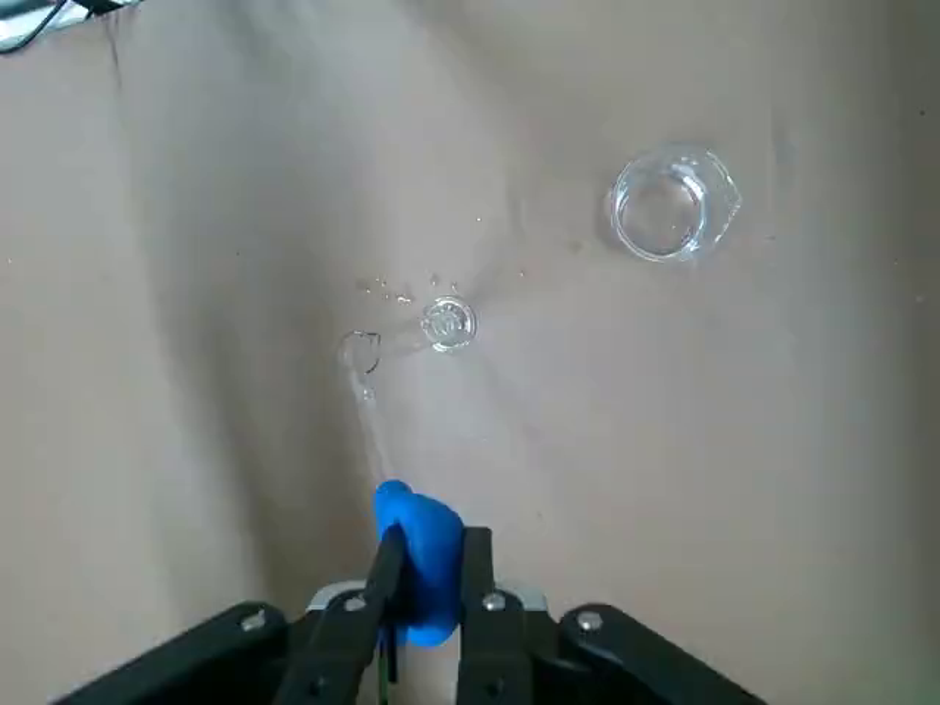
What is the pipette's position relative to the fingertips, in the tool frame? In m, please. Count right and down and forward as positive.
(-0.006, -0.011, -0.014)

